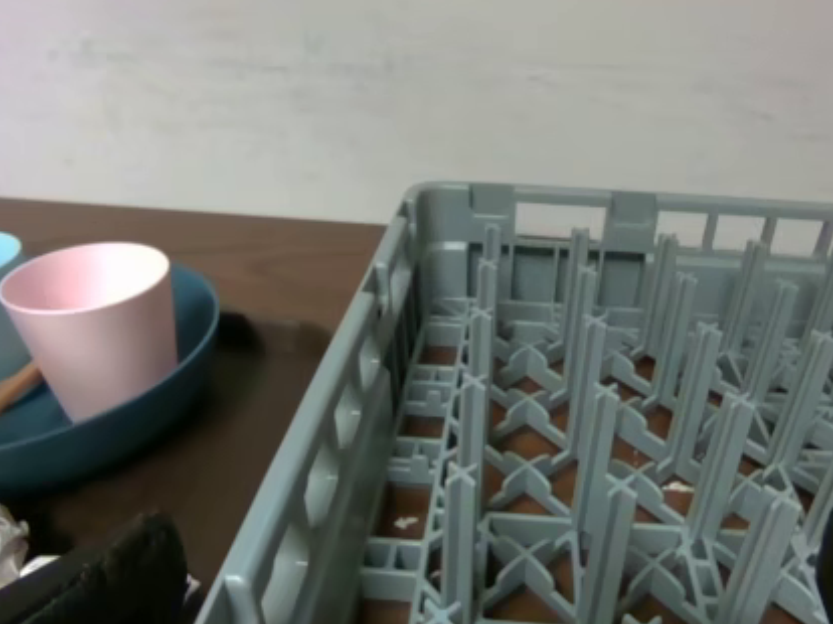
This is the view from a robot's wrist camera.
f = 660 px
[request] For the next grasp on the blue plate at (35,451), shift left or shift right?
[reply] left
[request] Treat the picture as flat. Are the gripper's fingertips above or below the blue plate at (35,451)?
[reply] below
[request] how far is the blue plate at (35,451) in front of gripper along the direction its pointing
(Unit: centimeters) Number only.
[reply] 16.2
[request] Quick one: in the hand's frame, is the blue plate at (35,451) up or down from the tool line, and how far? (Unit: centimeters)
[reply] down: 9.7
